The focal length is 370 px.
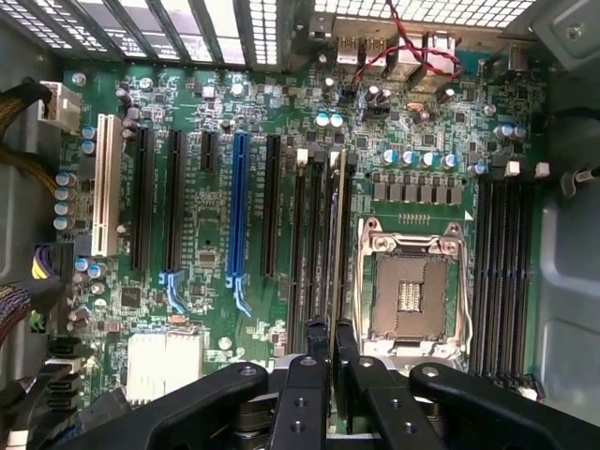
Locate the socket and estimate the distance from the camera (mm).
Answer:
[412, 291], 247 mm

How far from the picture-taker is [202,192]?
239 mm

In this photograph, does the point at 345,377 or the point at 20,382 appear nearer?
the point at 345,377

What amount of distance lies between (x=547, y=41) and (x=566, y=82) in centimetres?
5.0

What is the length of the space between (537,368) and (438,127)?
177 mm

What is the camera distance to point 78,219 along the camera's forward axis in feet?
0.766

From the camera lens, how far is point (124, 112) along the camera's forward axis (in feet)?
0.766

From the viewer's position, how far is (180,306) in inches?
8.84

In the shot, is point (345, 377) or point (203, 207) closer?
point (345, 377)

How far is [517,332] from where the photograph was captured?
0.811ft

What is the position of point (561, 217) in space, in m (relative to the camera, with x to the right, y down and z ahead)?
(0.173, -0.007, 0.241)

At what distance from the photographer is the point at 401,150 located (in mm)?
246

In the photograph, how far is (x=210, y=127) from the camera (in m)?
0.238

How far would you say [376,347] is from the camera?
0.242 metres

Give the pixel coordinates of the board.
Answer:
[206, 225]

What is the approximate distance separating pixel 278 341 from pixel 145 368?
0.277 feet

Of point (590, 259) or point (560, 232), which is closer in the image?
point (590, 259)

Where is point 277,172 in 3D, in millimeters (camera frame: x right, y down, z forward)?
(-14, -36, 236)

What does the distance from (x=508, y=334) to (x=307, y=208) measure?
16.1 cm

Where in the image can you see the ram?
[335,234]
